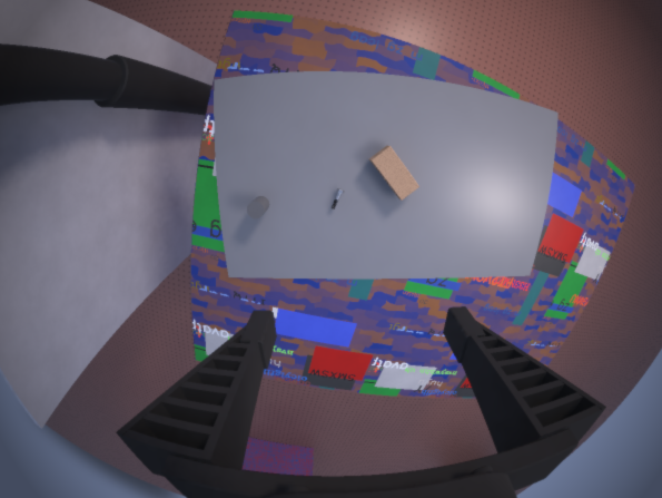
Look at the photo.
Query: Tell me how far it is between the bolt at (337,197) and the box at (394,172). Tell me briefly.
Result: I'd say 8.6 cm.
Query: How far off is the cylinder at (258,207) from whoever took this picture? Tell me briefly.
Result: Maybe 36.4 cm.
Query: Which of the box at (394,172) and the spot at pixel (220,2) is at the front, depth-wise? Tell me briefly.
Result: The box at (394,172).
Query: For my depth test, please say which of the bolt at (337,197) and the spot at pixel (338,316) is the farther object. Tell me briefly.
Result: I think the spot at pixel (338,316).
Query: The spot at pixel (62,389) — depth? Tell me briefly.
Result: Approximately 31.1 cm.
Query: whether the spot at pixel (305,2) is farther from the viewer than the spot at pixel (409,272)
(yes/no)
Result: Yes
